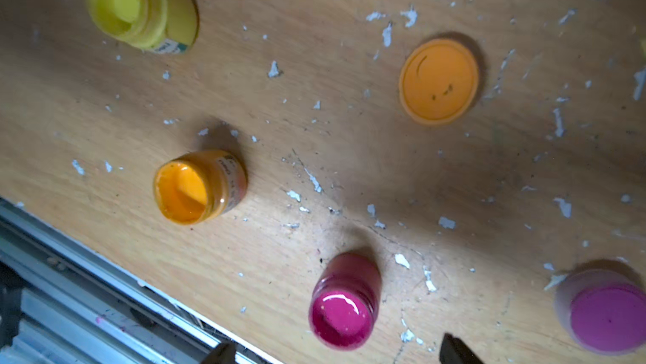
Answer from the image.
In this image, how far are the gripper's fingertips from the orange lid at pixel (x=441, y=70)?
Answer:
about 111 millimetres
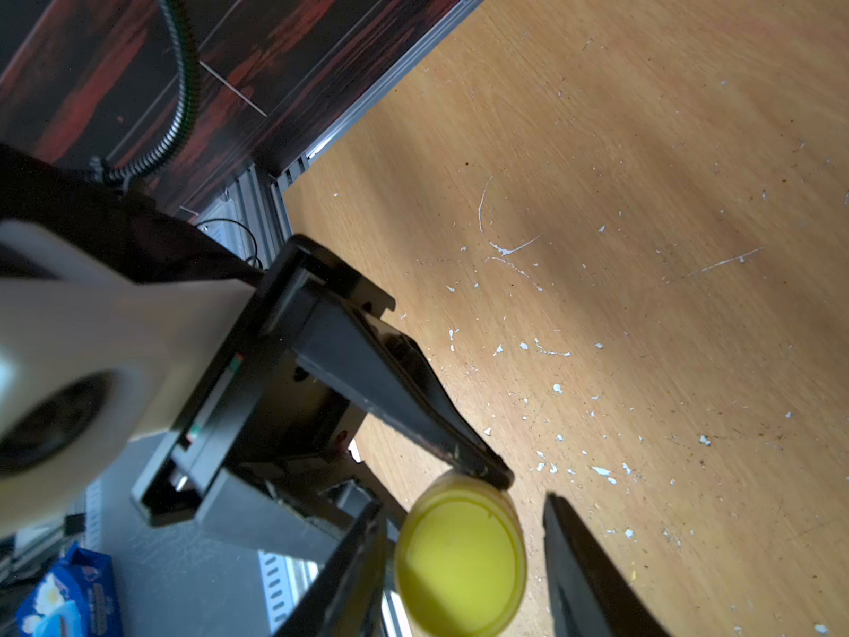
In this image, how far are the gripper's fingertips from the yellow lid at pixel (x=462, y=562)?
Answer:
about 10 millimetres
